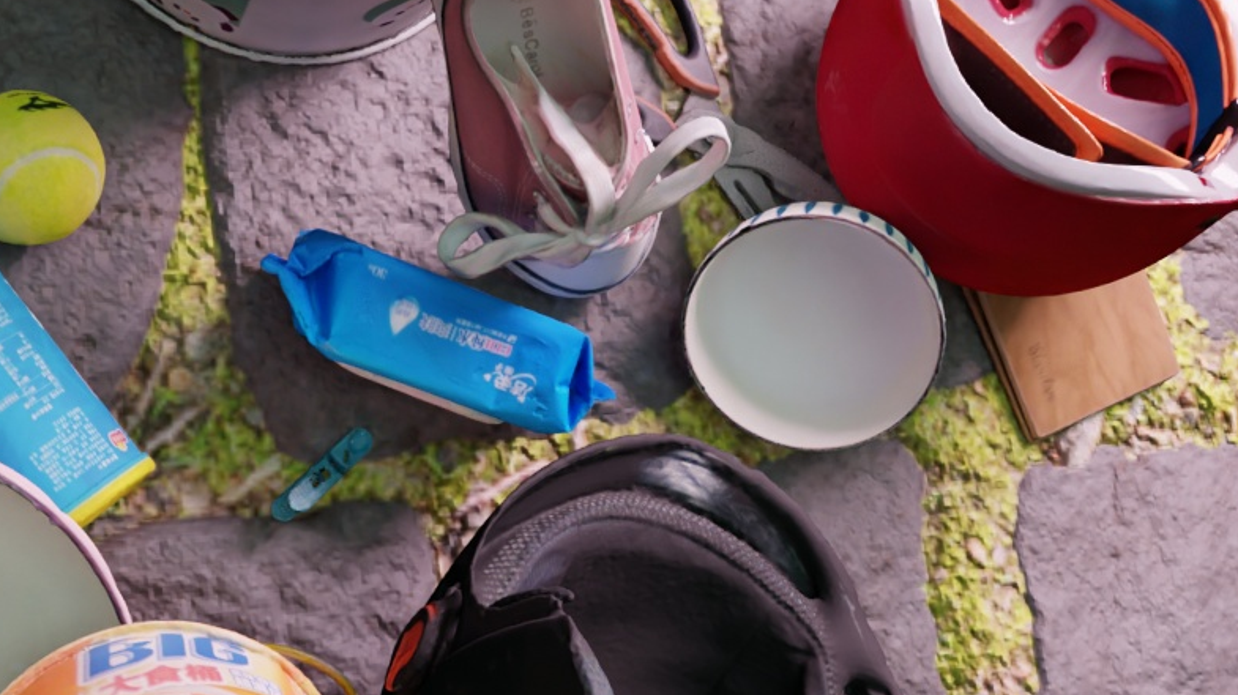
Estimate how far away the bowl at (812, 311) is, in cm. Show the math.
Edges: (680, 326), (945, 326)
Real size ≈ 12.5 cm
Size in the image = 945 - 680 = 265 px
Focal length ≈ 1450 px
Depth = focal length * real size / size in the image = 1450 * 12.5 / 265 = 68.4 cm
